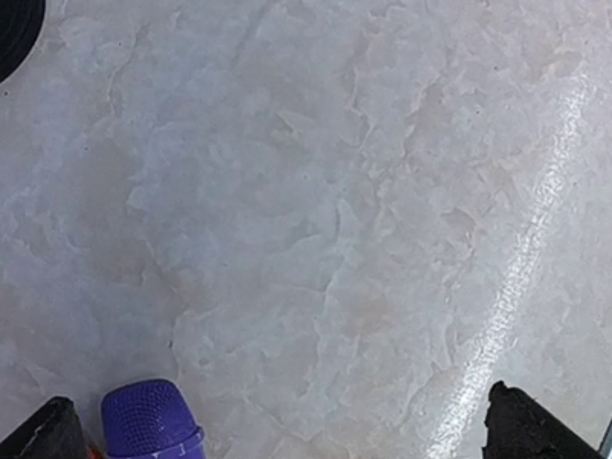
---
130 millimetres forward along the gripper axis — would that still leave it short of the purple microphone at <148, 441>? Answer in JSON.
{"value": false}
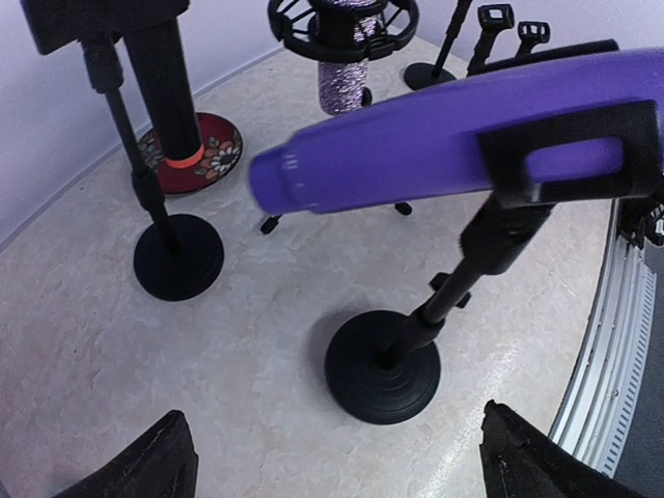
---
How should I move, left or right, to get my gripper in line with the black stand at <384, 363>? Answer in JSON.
{"value": "right"}
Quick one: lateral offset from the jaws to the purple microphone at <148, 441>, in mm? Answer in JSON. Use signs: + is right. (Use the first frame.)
{"right_mm": -59}
